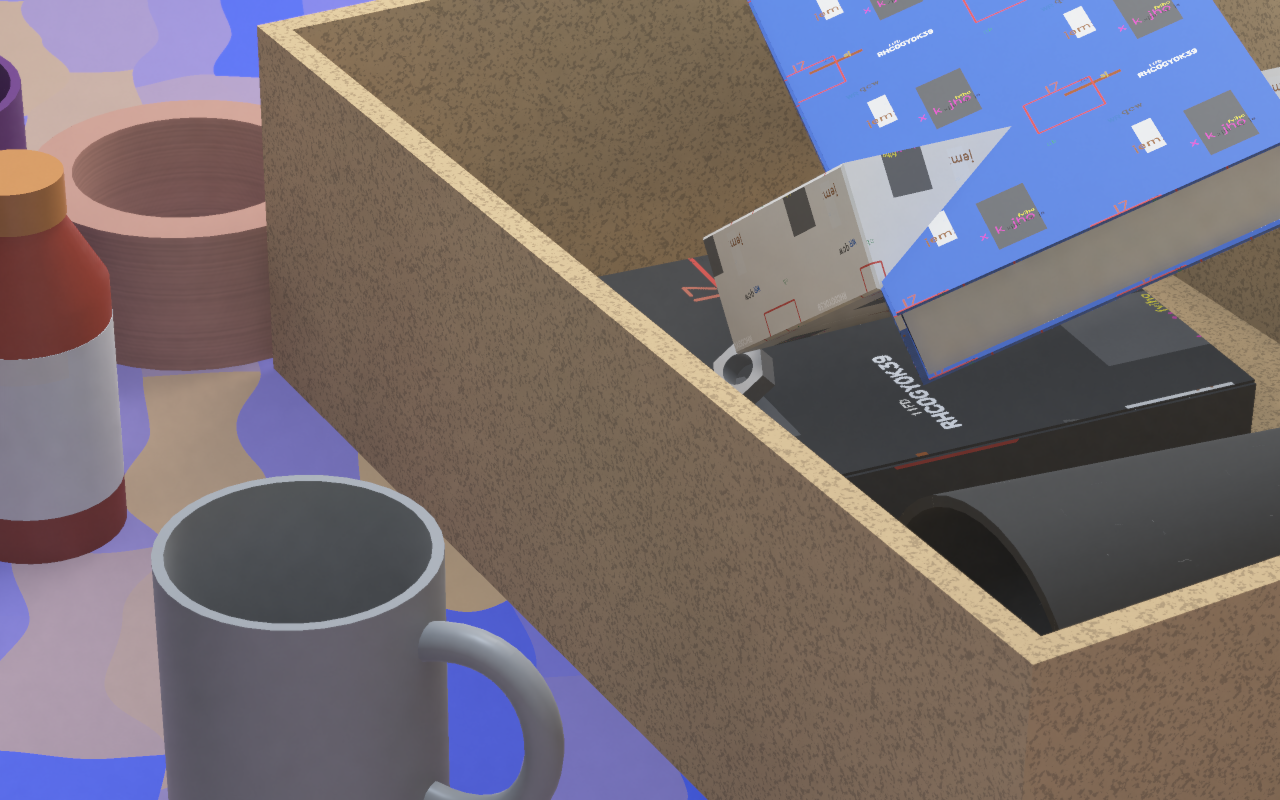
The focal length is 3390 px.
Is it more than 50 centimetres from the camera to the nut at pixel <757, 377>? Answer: yep
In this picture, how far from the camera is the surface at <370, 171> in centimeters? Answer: 98.8 centimetres
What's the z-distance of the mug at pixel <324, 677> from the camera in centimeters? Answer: 81.6 centimetres
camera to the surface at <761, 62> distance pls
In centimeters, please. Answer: 113.4 centimetres
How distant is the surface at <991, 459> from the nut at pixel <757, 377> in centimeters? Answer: 7.4 centimetres
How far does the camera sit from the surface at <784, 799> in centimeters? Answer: 85.7 centimetres
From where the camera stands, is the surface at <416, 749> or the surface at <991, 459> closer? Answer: the surface at <416, 749>
